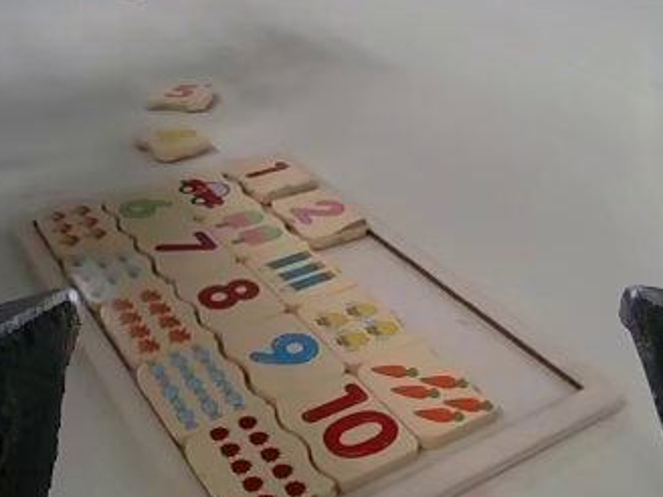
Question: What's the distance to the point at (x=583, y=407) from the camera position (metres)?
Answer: Close to 0.230 metres.

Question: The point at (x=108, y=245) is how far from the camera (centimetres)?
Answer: Depth: 29.7 centimetres.

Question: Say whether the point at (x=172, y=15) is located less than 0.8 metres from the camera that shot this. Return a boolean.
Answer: true

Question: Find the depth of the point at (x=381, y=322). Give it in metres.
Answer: It's about 0.258 metres away.

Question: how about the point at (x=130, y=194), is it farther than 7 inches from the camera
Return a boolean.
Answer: true

